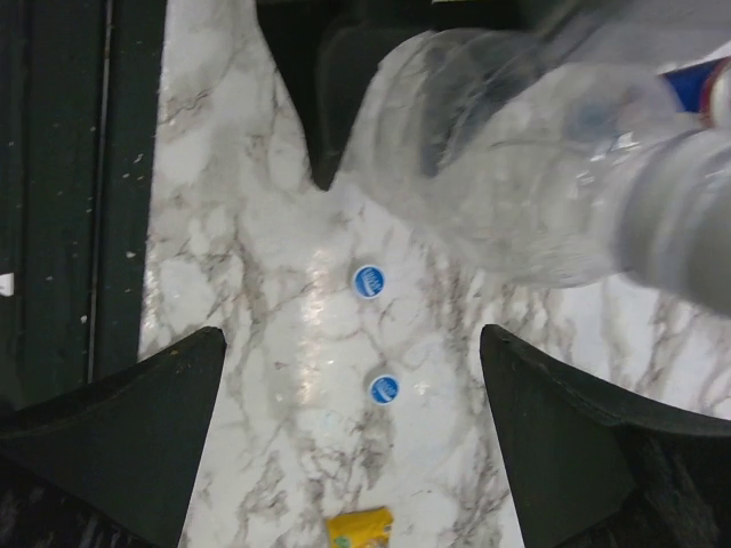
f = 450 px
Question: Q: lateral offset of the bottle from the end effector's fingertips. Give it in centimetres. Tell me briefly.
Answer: That's 3.8 cm right.

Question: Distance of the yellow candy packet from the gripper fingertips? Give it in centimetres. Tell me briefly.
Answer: About 33.3 cm straight-line.

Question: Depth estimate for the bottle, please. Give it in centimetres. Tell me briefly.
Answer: Somewhere near 9.8 cm.

